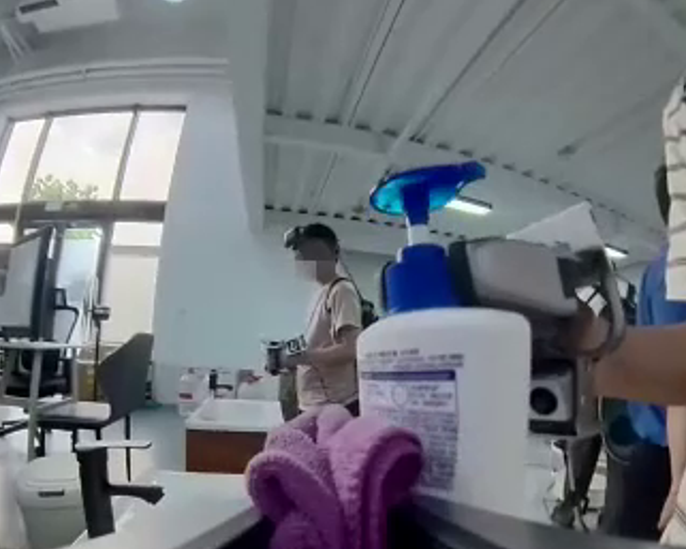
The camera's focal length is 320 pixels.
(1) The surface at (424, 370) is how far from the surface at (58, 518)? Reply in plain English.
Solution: In the real scene, the surface at (58, 518) and the surface at (424, 370) are separated by 92 cm, point to point.
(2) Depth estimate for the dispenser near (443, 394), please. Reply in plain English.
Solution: Measured from the camera, the dispenser near (443, 394) is 9 cm away.
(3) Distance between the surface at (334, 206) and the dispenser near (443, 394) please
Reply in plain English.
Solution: The direct distance between the surface at (334, 206) and the dispenser near (443, 394) works out to 417 cm.
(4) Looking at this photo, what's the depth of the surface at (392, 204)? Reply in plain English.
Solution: From where the picture was taken, the surface at (392, 204) is about 14 cm away.
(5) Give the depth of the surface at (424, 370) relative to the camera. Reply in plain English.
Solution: As far as I can tell, the surface at (424, 370) is 10 cm from the camera.
